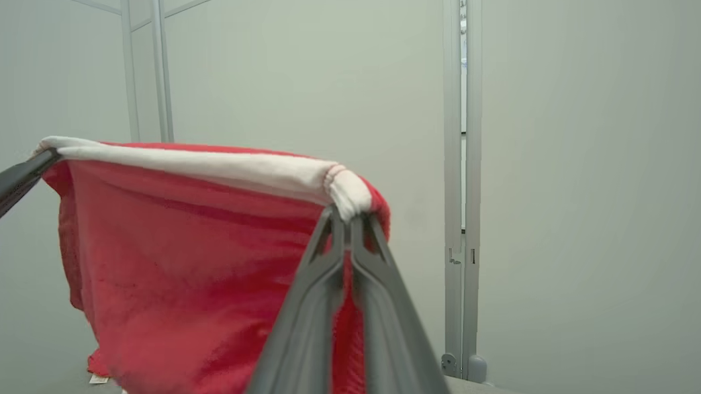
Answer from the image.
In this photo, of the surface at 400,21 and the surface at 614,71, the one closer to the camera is the surface at 614,71.
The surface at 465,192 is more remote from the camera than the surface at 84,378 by 7.5 in.
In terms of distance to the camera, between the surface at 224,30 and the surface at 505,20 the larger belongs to the surface at 224,30.
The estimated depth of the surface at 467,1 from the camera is 24.2 in.
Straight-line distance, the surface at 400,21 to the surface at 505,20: 8.0 in.
